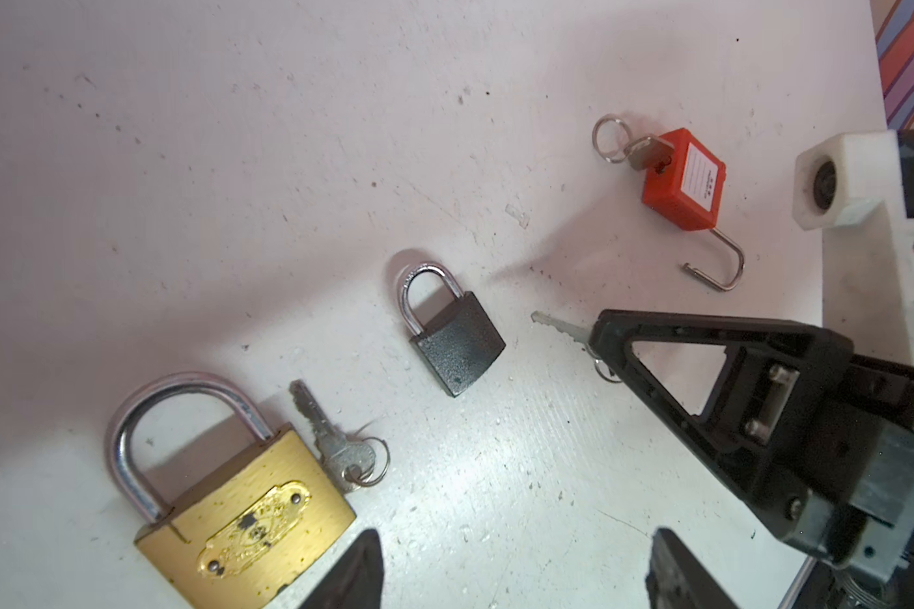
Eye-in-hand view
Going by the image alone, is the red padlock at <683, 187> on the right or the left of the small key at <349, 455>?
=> right
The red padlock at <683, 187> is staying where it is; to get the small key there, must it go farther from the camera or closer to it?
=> farther
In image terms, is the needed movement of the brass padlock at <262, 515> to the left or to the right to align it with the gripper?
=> right
